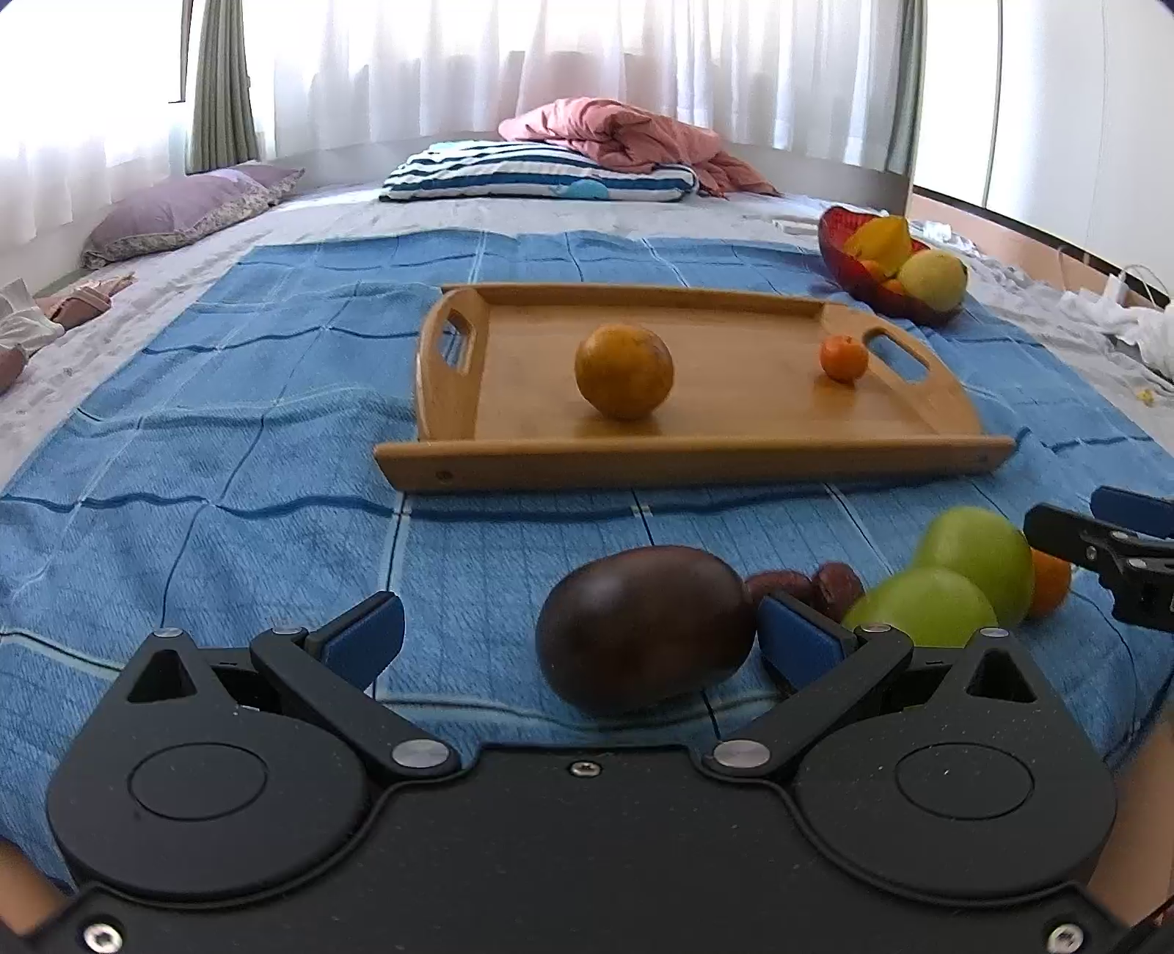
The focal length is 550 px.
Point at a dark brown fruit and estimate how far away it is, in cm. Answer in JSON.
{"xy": [646, 630], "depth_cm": 13.2}
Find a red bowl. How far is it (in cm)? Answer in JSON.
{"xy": [864, 282], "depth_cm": 55.2}
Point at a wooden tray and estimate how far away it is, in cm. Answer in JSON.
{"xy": [734, 459], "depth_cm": 25.9}
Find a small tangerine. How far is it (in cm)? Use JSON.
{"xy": [842, 358], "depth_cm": 35.4}
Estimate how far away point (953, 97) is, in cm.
111.9
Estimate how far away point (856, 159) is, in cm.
156.3
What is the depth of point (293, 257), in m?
0.570
